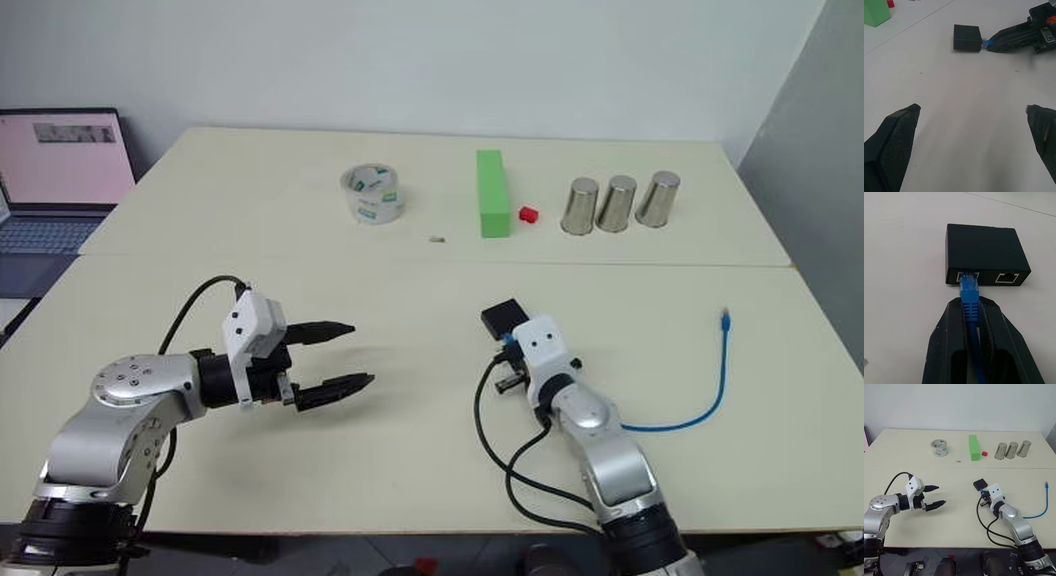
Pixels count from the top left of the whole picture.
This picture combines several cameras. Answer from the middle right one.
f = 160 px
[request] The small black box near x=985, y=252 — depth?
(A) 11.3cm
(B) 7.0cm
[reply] A
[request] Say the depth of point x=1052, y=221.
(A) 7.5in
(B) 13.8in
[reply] A
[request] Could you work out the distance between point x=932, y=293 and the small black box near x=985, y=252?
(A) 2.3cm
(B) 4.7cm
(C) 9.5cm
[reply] B
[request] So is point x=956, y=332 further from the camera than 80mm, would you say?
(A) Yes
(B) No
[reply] B
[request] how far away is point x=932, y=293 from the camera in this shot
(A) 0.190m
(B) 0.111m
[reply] B
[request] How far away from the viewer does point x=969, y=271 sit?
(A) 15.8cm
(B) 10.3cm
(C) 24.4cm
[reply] B
